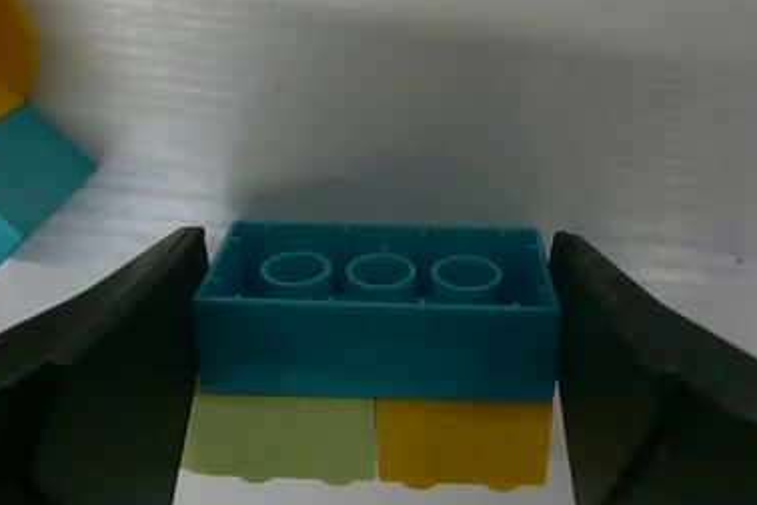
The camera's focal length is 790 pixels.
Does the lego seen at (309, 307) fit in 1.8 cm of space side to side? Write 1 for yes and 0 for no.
0
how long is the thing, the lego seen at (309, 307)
Approximately 5.8 cm
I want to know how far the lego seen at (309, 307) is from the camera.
Approximately 12.7 cm
